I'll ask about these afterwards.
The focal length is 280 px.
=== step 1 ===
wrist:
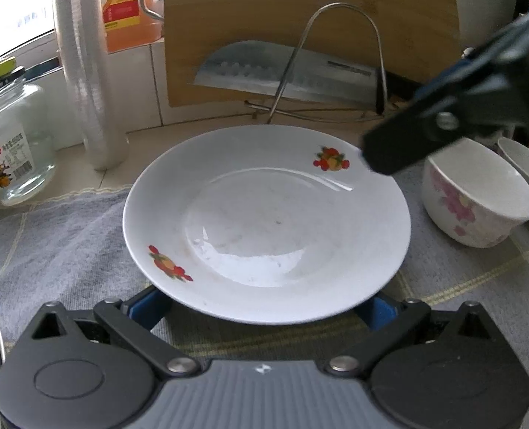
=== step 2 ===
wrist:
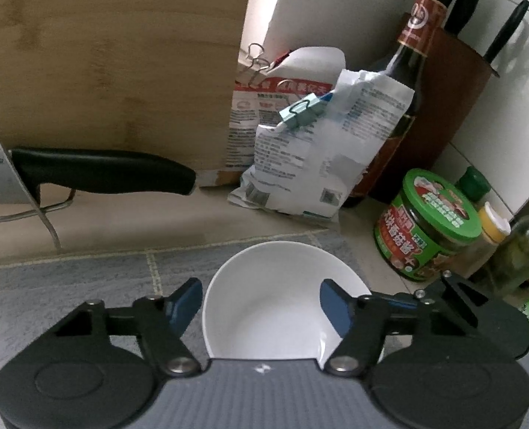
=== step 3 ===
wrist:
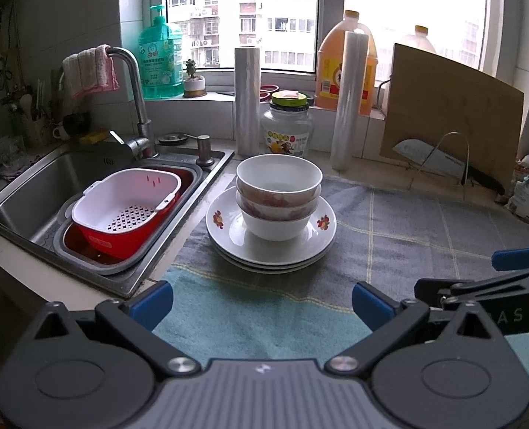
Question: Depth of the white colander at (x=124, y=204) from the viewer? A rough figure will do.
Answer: Approx. 22 inches

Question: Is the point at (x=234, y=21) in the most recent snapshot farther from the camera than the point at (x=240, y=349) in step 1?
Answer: Yep

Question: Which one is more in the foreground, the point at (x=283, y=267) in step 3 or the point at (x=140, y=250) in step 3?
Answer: The point at (x=283, y=267) in step 3

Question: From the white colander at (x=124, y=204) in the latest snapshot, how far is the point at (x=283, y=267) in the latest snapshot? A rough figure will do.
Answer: Approx. 17 inches

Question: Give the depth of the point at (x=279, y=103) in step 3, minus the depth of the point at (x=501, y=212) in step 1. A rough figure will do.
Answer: 15 inches

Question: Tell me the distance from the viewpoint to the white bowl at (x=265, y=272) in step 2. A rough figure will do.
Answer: Approx. 7 inches

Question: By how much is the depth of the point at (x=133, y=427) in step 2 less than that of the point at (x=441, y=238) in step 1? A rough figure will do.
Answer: 6 inches

